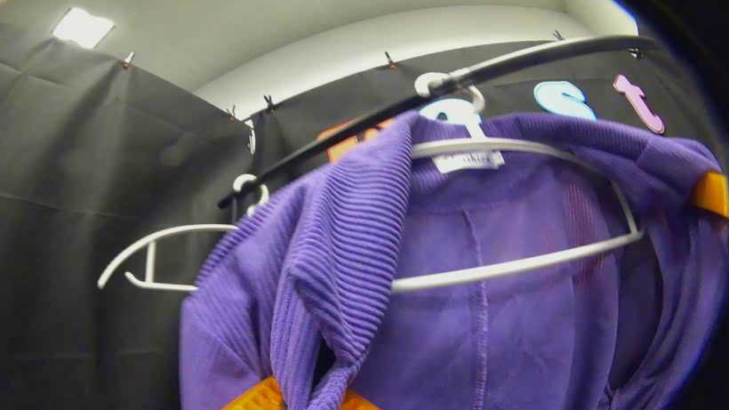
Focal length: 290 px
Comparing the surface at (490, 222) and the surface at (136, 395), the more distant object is the surface at (136, 395).
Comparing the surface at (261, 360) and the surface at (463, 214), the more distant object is the surface at (463, 214).
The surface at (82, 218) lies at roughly 404 mm from the camera.
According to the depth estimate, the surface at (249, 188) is 390 mm from the camera.
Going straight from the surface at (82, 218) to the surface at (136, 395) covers 499 mm.
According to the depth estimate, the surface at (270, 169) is 360 mm from the camera.
